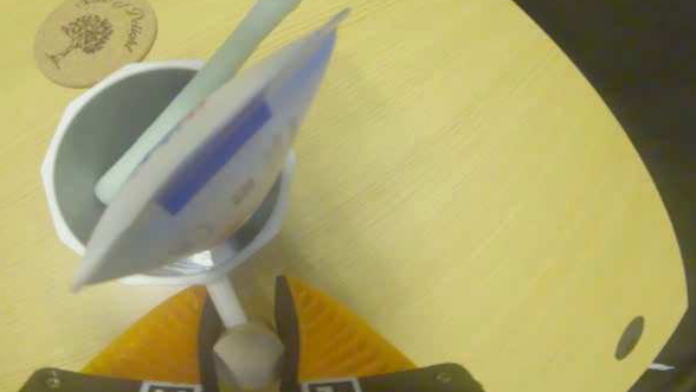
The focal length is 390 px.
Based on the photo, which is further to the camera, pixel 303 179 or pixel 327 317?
pixel 303 179

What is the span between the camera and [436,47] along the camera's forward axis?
258 mm

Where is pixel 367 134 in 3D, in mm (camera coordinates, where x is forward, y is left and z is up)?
(222, -12, 41)

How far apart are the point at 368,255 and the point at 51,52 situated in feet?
0.786

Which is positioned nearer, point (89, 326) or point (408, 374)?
point (408, 374)

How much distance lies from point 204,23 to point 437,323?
25.6cm

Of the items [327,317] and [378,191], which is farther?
[378,191]

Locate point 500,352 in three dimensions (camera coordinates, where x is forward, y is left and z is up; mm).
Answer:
(227, -111, -124)

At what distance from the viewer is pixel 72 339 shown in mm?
147

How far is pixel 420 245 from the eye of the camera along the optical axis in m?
0.221

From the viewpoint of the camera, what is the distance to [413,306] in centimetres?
21.3

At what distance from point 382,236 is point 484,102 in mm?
139

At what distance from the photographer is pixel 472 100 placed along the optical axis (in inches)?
10.21

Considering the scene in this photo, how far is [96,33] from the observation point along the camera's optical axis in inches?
6.99

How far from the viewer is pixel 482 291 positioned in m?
0.231

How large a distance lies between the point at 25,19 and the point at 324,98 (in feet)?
0.725

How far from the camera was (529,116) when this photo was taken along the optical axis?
28.0 centimetres
